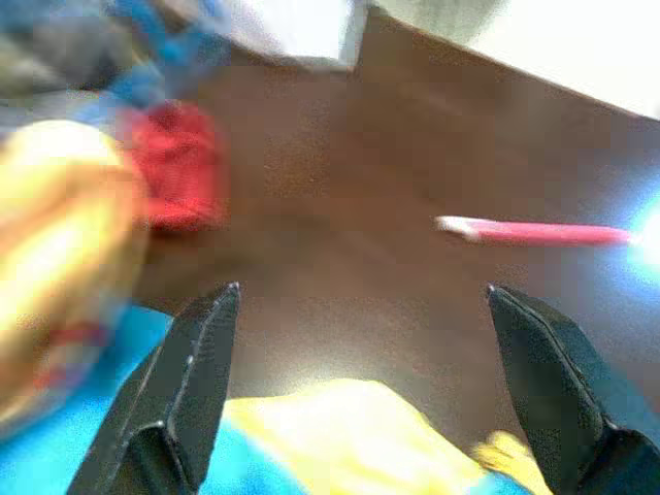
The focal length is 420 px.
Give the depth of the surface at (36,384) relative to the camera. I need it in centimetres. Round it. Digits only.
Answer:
18
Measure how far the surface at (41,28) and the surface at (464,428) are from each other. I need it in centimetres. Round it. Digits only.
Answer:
37
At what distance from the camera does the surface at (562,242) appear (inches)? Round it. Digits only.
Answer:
11
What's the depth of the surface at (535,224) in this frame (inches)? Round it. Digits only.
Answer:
12
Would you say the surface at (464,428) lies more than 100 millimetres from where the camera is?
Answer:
Yes
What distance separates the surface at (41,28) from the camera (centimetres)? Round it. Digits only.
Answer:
29
